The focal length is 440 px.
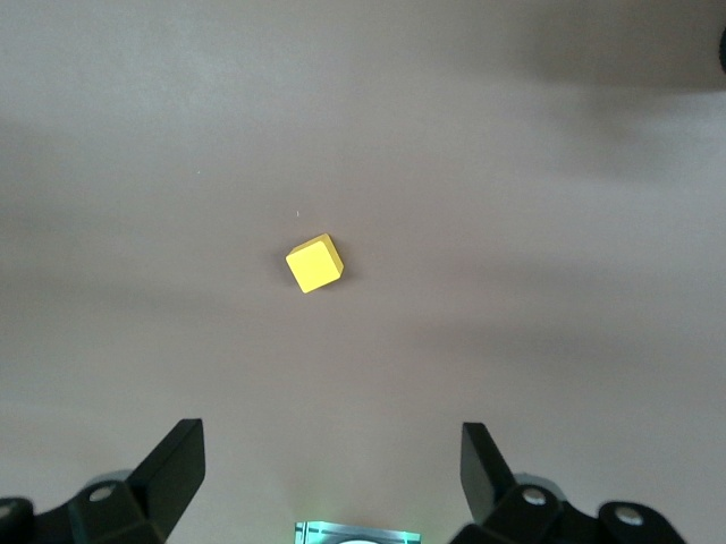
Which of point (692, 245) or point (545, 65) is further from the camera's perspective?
point (692, 245)

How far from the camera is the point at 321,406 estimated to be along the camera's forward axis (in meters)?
0.62

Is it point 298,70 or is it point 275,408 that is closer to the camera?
point 298,70

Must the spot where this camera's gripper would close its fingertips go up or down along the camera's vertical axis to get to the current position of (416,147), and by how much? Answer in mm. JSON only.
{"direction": "up", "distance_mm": 210}

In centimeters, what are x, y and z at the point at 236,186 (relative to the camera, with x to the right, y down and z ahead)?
(-16.1, -10.9, 54.4)

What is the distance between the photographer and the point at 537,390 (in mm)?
600

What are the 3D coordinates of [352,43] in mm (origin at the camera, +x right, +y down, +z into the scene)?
(-16, -262, 497)

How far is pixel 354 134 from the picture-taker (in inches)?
20.58

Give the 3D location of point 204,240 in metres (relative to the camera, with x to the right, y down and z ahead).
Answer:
(-0.207, -0.042, 0.564)

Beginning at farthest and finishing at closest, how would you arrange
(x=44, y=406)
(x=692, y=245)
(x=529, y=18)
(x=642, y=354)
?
(x=44, y=406) → (x=642, y=354) → (x=692, y=245) → (x=529, y=18)

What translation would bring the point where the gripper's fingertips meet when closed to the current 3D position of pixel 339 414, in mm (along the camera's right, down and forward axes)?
(-26, 140, 458)

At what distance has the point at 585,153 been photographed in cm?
51.8

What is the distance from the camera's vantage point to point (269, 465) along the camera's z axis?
65.0 cm

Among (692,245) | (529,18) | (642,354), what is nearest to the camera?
(529,18)

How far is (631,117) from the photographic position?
50.5 cm

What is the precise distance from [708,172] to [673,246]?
0.09 metres

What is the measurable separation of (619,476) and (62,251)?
0.84 m

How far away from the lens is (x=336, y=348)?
0.60m

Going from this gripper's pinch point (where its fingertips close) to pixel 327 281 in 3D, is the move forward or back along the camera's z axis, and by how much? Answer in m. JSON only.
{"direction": "forward", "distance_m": 0.352}

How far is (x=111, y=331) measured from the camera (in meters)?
0.60

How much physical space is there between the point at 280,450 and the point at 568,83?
614 mm

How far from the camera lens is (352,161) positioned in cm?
53.1

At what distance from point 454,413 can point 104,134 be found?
0.58 meters

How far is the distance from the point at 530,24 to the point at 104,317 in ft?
2.13

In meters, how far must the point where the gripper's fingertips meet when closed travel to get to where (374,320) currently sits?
0.42

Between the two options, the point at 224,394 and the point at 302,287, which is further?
the point at 224,394

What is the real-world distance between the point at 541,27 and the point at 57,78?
567 mm
